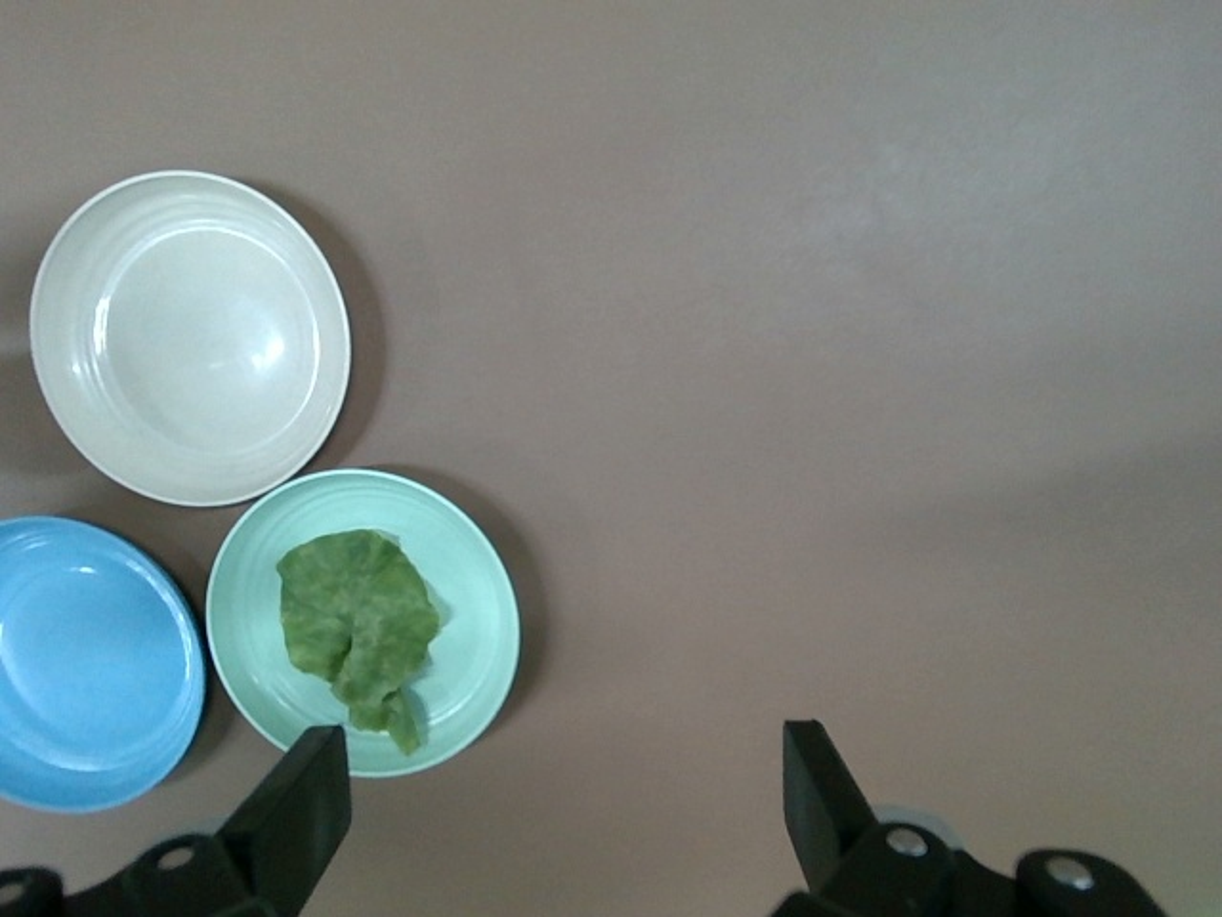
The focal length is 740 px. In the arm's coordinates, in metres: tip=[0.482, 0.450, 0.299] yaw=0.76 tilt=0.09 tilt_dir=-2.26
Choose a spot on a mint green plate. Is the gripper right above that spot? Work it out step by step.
Mint green plate: at (461, 688)
Going straight down, the gripper lands at: (634, 498)
Gap right in the image ≈ -0.110 m
Gap up in the image ≈ -0.122 m
Image right, in the arm's axes = (cos(yaw), sin(yaw)) = (cos(0.76), sin(0.76)) = (0.725, 0.689)
Image up, in the arm's axes = (-sin(yaw), cos(yaw)) = (-0.689, 0.725)
Move = gap right · image right + gap up · image up = -0.110 · (0.725, 0.689) + (-0.122) · (-0.689, 0.725) = (0.004, -0.164) m
Target = tip + move = (0.482, 0.450) + (0.004, -0.164) = (0.486, 0.286) m
Length of the move = √(0.004² + (-0.164)²) = 0.164 m
Lined up (within 0.02 m)? 0.164 ≥ 0.02, so no
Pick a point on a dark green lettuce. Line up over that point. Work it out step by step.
Dark green lettuce: at (358, 616)
Going straight down, the gripper lands at: (634, 498)
Gap right in the image ≈ -0.169 m
Gap up in the image ≈ -0.071 m
Image right, in the arm's axes = (cos(yaw), sin(yaw)) = (cos(0.76), sin(0.76)) = (0.725, 0.689)
Image up, in the arm's axes = (-sin(yaw), cos(yaw)) = (-0.689, 0.725)
Move = gap right · image right + gap up · image up = -0.169 · (0.725, 0.689) + (-0.071) · (-0.689, 0.725) = (-0.074, -0.168) m
Target = tip + move = (0.482, 0.450) + (-0.074, -0.168) = (0.408, 0.282) m
Length of the move = √((-0.074)² + (-0.168)²) = 0.184 m
Lined up already (within 0.02 m)? 0.184 ≥ 0.02, so no
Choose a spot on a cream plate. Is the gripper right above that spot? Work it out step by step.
Cream plate: at (193, 344)
Going straight down, the gripper lands at: (634, 498)
Gap right in the image ≈ -0.270 m
Gap up in the image ≈ 0.096 m
Image right, in the arm's axes = (cos(yaw), sin(yaw)) = (cos(0.76), sin(0.76)) = (0.725, 0.689)
Image up, in the arm's axes = (-sin(yaw), cos(yaw)) = (-0.689, 0.725)
Move = gap right · image right + gap up · image up = -0.270 · (0.725, 0.689) + 0.096 · (-0.689, 0.725) = (-0.262, -0.116) m
Target = tip + move = (0.482, 0.450) + (-0.262, -0.116) = (0.220, 0.334) m
Length of the move = √((-0.262)² + (-0.116)²) = 0.287 m
Lined up (within 0.02 m)? 0.287 ≥ 0.02, so no
